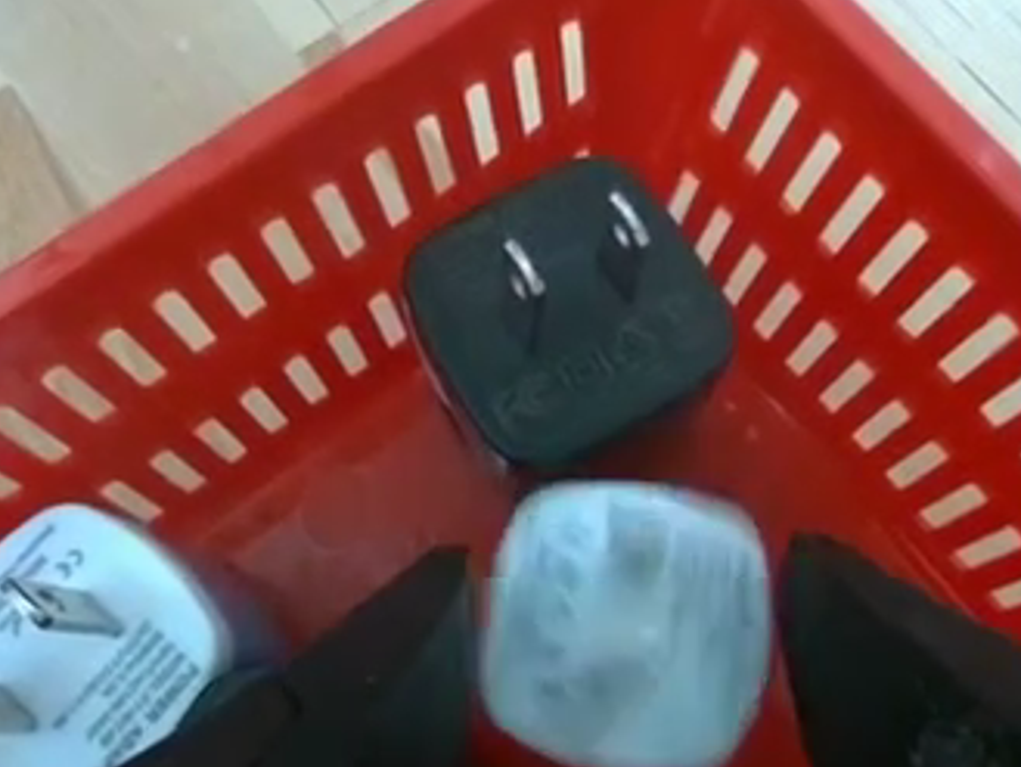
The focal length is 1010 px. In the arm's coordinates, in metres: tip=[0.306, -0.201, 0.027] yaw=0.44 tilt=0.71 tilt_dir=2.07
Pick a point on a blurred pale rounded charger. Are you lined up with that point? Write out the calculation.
Blurred pale rounded charger: pixel (616, 622)
Where the gripper would land, going straight down: (640, 577)
Error right in the image ≈ -0.002 m
Error up in the image ≈ -0.007 m
Image right, in the arm's axes = (cos(yaw), sin(yaw)) = (cos(0.44), sin(0.44)) = (0.905, 0.426)
Image up, in the arm's axes = (-sin(yaw), cos(yaw)) = (-0.426, 0.905)
Move = error right · image right + error up · image up = -0.002 · (0.905, 0.426) + (-0.007) · (-0.426, 0.905) = (0.001, -0.007) m
Target = tip + move = (0.306, -0.201) + (0.001, -0.007) = (0.307, -0.208) m
Distance to move = √(0.001² + (-0.007)²) = 0.007 m
Lined up (within 0.02 m)? 0.007 < 0.02, so yes
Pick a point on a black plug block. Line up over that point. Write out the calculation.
Black plug block: pixel (566, 308)
Where the gripper would land, going straight down: (640, 577)
Error right in the image ≈ -0.007 m
Error up in the image ≈ 0.030 m
Image right, in the arm's axes = (cos(yaw), sin(yaw)) = (cos(0.44), sin(0.44)) = (0.905, 0.426)
Image up, in the arm's axes = (-sin(yaw), cos(yaw)) = (-0.426, 0.905)
Move = error right · image right + error up · image up = -0.007 · (0.905, 0.426) + 0.030 · (-0.426, 0.905) = (-0.019, 0.024) m
Target = tip + move = (0.306, -0.201) + (-0.019, 0.024) = (0.287, -0.177) m
Distance to move = √((-0.019)² + 0.024²) = 0.031 m
Lined up before moving (within 0.02 m)? 0.031 ≥ 0.02, so no
